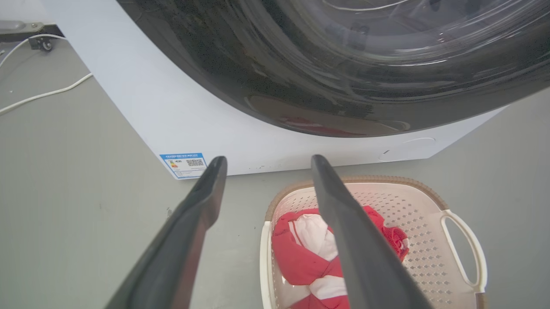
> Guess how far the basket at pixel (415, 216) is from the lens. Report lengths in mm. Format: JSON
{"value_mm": 398}
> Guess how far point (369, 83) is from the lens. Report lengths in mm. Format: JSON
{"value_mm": 237}
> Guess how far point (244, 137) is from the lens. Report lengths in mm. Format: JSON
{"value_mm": 347}
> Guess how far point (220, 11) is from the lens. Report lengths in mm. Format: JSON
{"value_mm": 147}
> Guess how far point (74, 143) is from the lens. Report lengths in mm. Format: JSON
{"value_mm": 539}
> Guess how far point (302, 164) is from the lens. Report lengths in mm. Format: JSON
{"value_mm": 475}
